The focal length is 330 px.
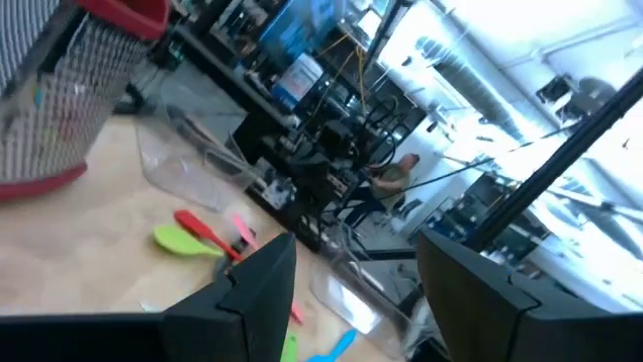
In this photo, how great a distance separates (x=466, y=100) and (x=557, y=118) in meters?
1.183

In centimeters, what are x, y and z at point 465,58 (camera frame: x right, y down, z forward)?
(186.7, -159.3, 422.3)

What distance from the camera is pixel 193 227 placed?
18.36 inches

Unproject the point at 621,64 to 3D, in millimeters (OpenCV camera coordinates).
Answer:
(2808, -1094, 3033)

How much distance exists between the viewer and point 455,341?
80 mm

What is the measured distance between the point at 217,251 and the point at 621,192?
4955mm

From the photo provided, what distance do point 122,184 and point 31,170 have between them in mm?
138

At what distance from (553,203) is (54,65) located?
206.31 inches

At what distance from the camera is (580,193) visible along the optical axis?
4.129m

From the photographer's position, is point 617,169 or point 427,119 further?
point 427,119

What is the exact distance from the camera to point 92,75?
284 millimetres

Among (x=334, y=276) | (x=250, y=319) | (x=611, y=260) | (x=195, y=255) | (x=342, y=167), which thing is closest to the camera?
(x=250, y=319)

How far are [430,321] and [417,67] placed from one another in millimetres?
4569

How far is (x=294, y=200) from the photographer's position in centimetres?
77.9

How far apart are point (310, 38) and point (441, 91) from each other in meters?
3.834

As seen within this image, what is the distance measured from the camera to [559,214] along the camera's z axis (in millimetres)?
4294

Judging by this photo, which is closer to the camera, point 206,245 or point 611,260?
point 206,245

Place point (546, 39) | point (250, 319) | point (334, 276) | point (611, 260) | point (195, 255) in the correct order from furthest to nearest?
point (611, 260) → point (546, 39) → point (334, 276) → point (195, 255) → point (250, 319)

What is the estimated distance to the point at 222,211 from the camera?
58.0 centimetres

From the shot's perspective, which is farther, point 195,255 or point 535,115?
point 535,115

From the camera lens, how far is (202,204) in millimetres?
545

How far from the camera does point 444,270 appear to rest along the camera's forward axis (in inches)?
3.31

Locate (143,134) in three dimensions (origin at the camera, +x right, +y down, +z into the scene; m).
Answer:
(-0.319, -0.082, 0.584)
